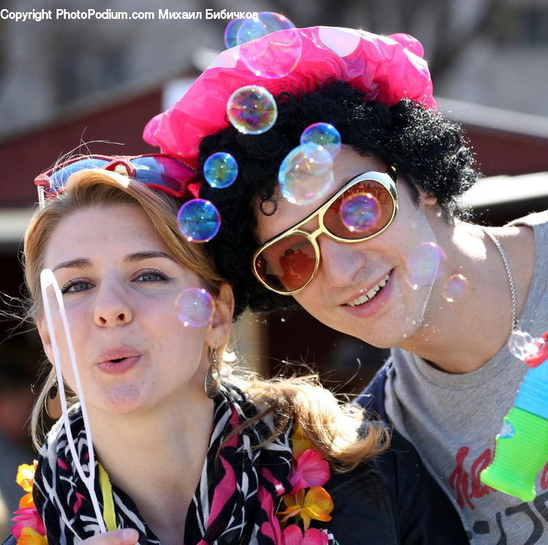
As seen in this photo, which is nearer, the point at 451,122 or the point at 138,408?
the point at 138,408

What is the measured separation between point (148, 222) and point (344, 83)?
0.71m

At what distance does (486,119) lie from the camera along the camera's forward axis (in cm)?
517

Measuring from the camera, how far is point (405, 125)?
261 cm

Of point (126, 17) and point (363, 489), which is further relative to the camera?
point (126, 17)

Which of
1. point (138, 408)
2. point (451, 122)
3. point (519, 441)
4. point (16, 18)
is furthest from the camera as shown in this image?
point (16, 18)

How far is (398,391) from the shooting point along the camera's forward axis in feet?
9.43

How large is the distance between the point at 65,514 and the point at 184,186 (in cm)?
100

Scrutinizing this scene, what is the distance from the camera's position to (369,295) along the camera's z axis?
246 centimetres

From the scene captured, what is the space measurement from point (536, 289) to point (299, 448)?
0.85 metres

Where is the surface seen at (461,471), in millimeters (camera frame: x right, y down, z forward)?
(560, 593, 2566)

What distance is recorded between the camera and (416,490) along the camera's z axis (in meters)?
2.55

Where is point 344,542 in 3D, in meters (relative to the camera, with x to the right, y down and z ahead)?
(0.20, 0.75, 2.39)

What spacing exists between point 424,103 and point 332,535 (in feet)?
4.39

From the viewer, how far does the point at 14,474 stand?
544 centimetres

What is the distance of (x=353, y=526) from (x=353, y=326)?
564mm

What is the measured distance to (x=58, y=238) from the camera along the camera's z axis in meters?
2.48

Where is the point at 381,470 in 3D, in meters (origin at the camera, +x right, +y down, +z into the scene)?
(0.32, 0.58, 2.52)

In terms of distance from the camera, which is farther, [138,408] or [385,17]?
[385,17]

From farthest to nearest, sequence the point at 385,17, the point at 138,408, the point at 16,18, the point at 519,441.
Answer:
the point at 16,18 → the point at 385,17 → the point at 138,408 → the point at 519,441

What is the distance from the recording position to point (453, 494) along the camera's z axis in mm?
2596

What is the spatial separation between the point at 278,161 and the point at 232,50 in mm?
360

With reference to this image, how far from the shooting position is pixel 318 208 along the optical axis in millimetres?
2393
